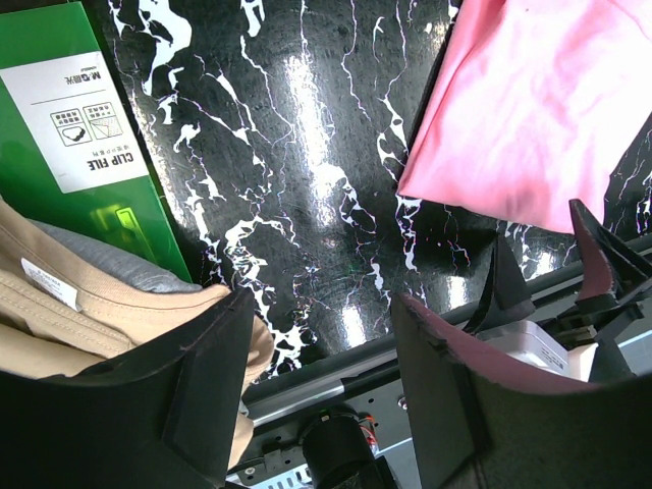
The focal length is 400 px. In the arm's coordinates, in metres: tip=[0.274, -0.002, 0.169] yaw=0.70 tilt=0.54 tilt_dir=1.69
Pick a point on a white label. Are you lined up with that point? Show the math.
White label: at (66, 99)
Where the gripper would land: (255, 189)
Offset right in the image ≈ -0.104 m
Offset up in the image ≈ 0.064 m
Image right, in the arm's axes = (cos(yaw), sin(yaw)) = (cos(0.70), sin(0.70)) = (0.765, 0.644)
Image up, in the arm's axes = (-sin(yaw), cos(yaw)) = (-0.644, 0.765)
Move = offset right * image right + offset up * image up = -0.104 * (0.765, 0.644) + 0.064 * (-0.644, 0.765) = (-0.121, -0.018) m
Goal = tip + move = (0.274, -0.002) + (-0.121, -0.018) = (0.153, -0.020) m
Distance to move = sqrt((-0.121)^2 + (-0.018)^2) = 0.122 m
Lined up (within 0.02 m)? 0.122 >= 0.02, so no
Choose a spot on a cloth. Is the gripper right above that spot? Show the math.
Cloth: at (540, 102)
Where the gripper would land: (255, 189)
Offset right in the image ≈ 0.228 m
Offset up in the image ≈ 0.059 m
Image right, in the arm's axes = (cos(yaw), sin(yaw)) = (cos(0.70), sin(0.70)) = (0.765, 0.644)
Image up, in the arm's axes = (-sin(yaw), cos(yaw)) = (-0.644, 0.765)
Move = offset right * image right + offset up * image up = 0.228 * (0.765, 0.644) + 0.059 * (-0.644, 0.765) = (0.136, 0.192) m
Goal = tip + move = (0.274, -0.002) + (0.136, 0.192) = (0.410, 0.190) m
Distance to move = sqrt(0.136^2 + 0.192^2) = 0.235 m
Lined up (within 0.02 m)? 0.235 >= 0.02, so no
